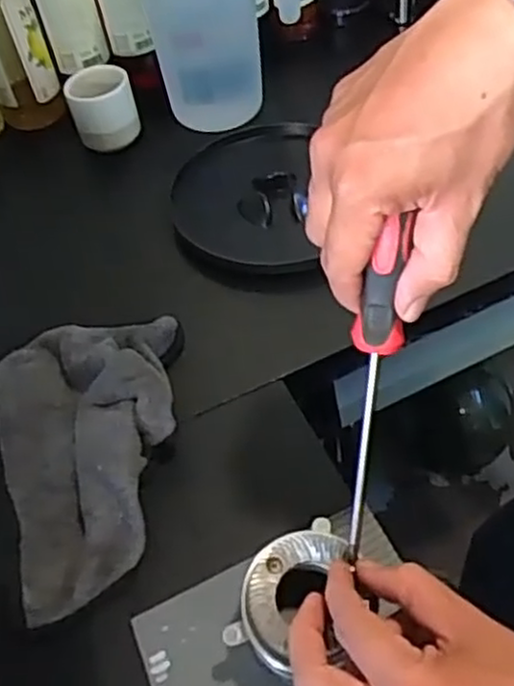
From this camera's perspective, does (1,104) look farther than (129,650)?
Yes

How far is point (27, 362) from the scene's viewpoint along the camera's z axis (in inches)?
23.56

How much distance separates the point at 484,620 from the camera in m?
0.357

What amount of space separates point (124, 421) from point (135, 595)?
107 millimetres

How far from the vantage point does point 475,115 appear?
11.01 inches

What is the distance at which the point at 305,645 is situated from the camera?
1.232 ft

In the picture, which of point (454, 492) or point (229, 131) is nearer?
point (229, 131)

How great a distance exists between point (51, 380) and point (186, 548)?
0.183m

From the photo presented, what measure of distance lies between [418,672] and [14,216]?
0.569 meters

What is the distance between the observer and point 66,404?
565 mm

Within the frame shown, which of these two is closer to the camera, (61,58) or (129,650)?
(129,650)

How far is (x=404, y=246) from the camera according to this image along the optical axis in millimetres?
330

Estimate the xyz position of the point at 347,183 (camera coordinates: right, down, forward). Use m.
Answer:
(0.038, -0.067, 0.298)

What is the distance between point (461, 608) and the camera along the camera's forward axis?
359 millimetres

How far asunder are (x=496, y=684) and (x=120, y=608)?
0.238 m

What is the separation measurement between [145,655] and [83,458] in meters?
0.124

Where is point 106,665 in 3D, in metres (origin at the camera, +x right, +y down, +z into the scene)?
(-0.089, 0.188, 0.459)

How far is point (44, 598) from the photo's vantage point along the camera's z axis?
1.538 feet

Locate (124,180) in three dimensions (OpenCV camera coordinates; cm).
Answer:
(-14.2, -17.5, 76.9)

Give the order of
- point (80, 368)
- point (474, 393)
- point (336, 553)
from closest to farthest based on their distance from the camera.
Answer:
point (336, 553)
point (80, 368)
point (474, 393)

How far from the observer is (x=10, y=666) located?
0.463m

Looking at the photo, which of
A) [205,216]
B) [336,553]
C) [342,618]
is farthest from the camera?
[205,216]

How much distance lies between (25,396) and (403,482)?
3.516 feet
